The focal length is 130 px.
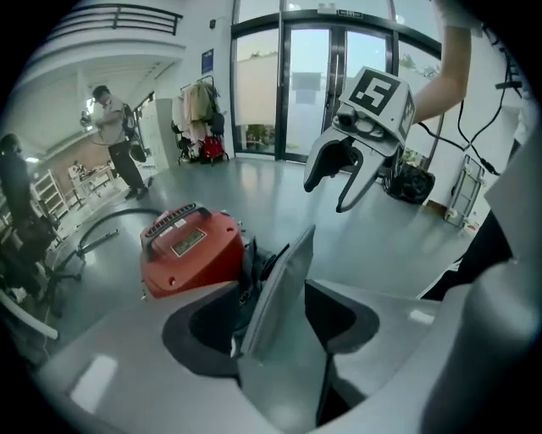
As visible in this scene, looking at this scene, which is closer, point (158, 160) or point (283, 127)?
point (283, 127)

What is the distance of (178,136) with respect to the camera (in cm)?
205.5

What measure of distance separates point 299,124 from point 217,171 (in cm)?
149.5

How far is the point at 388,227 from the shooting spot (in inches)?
30.68

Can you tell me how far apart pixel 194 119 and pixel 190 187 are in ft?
3.695

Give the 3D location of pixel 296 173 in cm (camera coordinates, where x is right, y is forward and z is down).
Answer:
(33.3, 165.5, -60.8)

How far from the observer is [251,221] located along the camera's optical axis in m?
0.903

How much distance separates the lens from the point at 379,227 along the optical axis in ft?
2.555

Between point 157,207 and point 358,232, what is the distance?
5.889ft

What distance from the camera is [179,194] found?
1.261m

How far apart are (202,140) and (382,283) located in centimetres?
286.1

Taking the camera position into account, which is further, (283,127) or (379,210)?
(283,127)

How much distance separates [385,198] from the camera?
1.126m

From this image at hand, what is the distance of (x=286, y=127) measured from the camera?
1.849m

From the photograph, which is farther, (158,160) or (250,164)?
(158,160)

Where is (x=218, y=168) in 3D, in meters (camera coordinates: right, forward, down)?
(-0.856, 1.891, -0.806)

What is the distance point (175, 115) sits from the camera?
5.140 feet

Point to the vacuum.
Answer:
(190,246)
